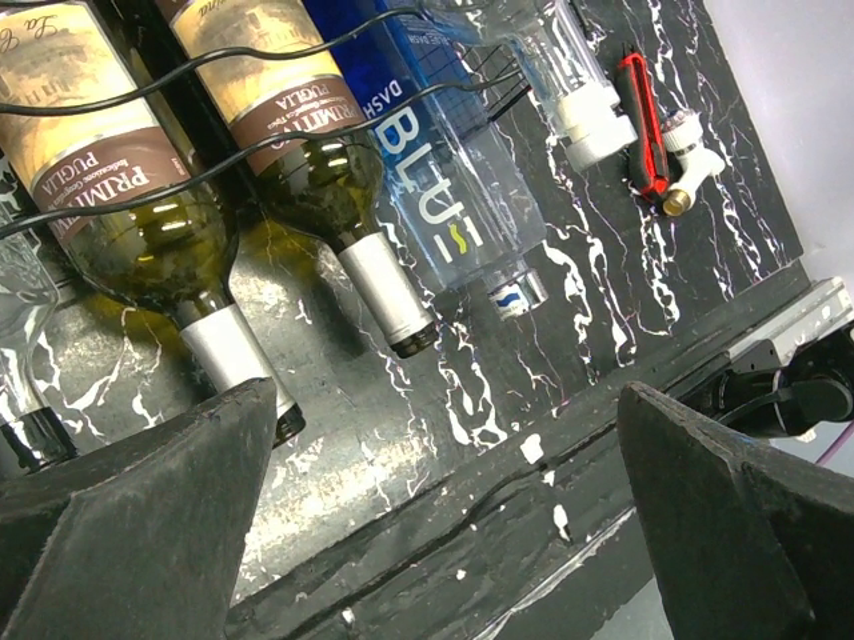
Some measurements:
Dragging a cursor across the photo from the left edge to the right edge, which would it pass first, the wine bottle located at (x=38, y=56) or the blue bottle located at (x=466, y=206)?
the wine bottle

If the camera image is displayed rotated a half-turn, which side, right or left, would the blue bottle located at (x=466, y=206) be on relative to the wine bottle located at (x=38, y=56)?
left

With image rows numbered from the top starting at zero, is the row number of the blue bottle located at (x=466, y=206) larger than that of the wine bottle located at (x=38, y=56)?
yes

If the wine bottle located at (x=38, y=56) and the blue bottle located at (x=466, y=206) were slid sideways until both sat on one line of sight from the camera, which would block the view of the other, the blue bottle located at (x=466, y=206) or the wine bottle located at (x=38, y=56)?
the wine bottle

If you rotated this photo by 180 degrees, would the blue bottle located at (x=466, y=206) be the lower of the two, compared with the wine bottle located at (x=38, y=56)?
no

